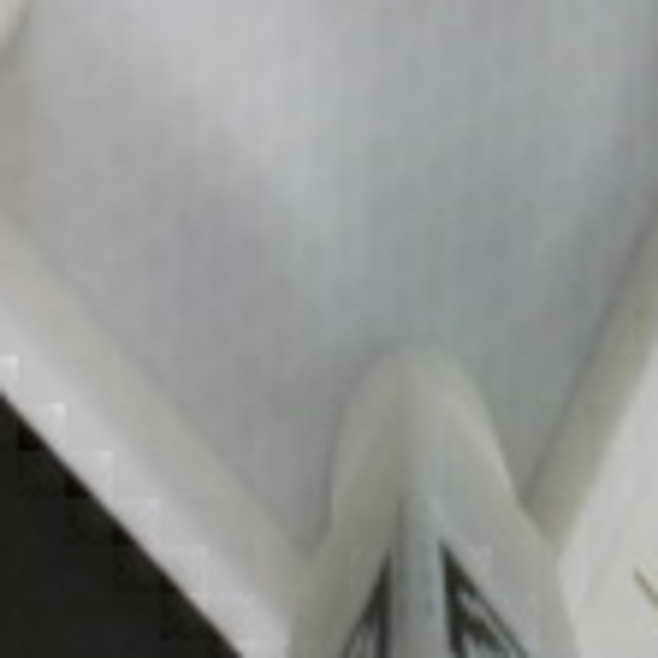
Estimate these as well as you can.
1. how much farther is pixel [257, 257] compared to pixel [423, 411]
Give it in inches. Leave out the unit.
1.4
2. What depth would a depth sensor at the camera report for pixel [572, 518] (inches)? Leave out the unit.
6.3
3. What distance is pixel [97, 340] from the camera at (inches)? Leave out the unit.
6.9
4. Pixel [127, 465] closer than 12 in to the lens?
yep
